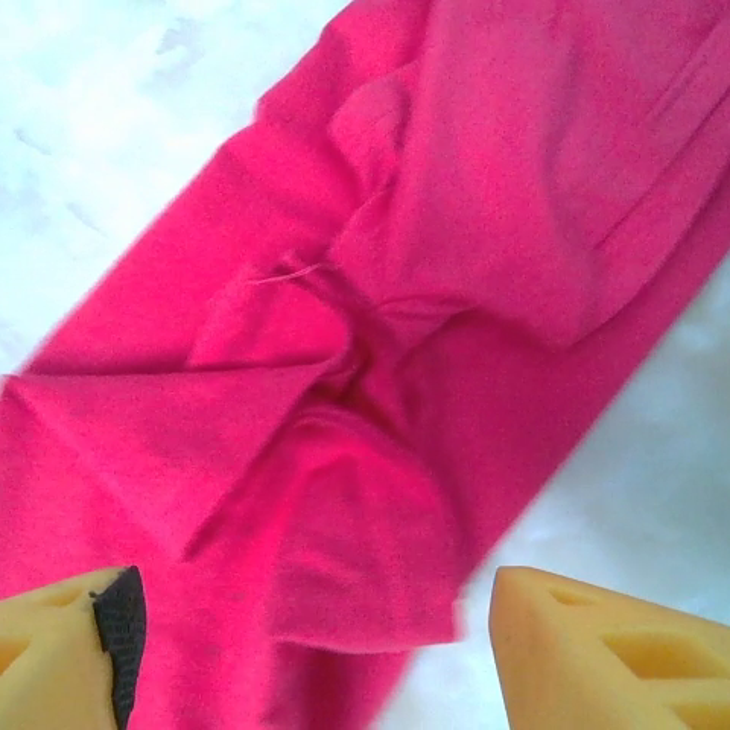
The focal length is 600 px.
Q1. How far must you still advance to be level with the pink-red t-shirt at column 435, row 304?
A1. Roughly 12.5 centimetres ahead of the tips.

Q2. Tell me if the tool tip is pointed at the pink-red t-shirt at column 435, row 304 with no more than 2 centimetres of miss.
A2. No.

